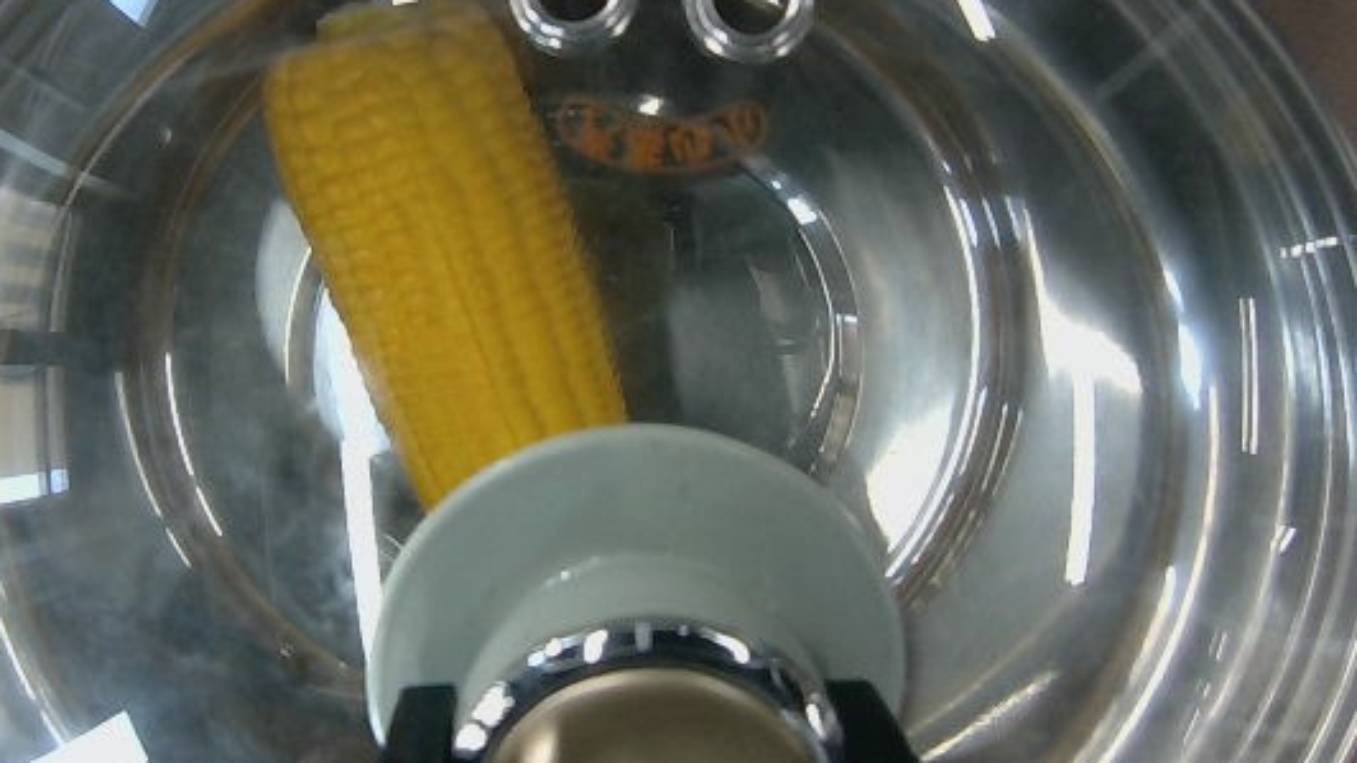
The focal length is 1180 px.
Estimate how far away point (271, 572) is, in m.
0.280
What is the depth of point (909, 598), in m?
0.271
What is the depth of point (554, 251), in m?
0.227
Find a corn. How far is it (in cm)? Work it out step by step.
Location: (440, 287)
Edge pixels: (328, 284), (561, 186)
Span in pixels = √((561 − 328)² + (284 − 186)²) = 253 px
Physical span ≈ 4.9 cm
Depth = focal length × physical span ÷ span in pixels = 1180 × 4.9 ÷ 253 = 22.9 cm
